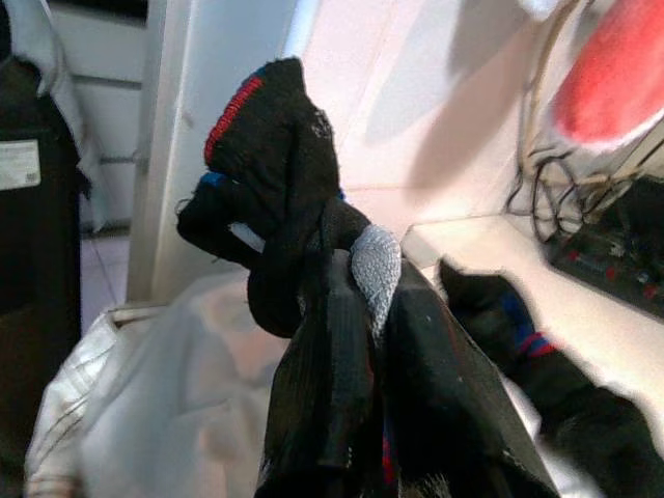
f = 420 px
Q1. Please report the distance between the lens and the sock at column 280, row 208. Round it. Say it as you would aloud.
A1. Twelve centimetres

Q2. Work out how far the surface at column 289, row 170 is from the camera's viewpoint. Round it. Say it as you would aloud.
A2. Twelve centimetres

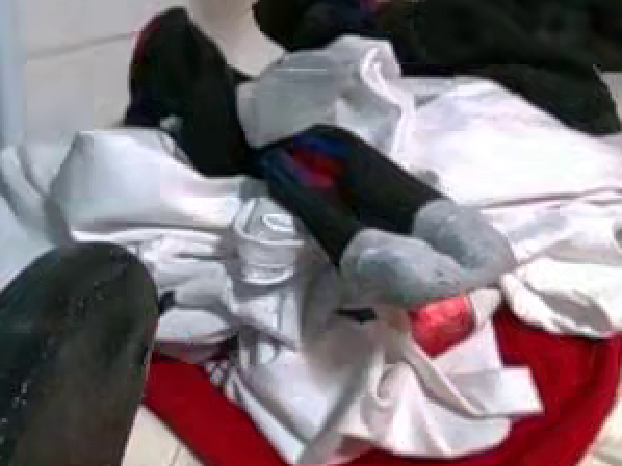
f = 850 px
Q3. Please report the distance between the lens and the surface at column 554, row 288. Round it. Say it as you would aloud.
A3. Thirty-one centimetres

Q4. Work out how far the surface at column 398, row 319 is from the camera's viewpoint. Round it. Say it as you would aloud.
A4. Twenty-eight centimetres

